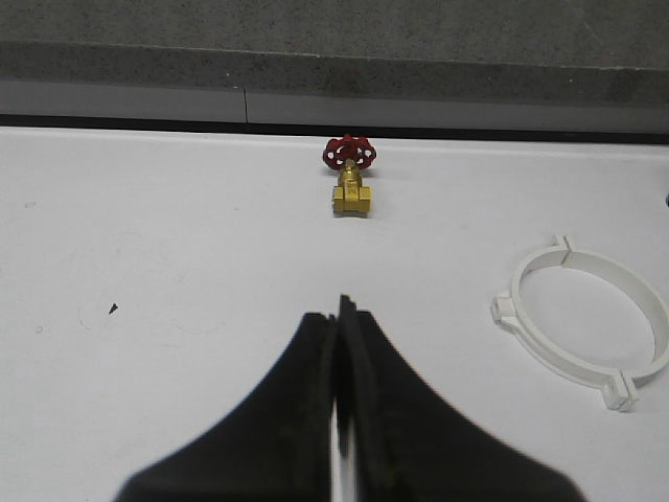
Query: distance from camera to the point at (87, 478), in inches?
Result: 12.3 inches
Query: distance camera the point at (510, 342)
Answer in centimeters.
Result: 39.5 centimeters
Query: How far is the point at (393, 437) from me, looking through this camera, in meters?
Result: 0.069 meters
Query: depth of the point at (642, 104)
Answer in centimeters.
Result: 54.5 centimeters
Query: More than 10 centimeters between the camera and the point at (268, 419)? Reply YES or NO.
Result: NO
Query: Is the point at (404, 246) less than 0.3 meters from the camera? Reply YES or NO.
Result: NO
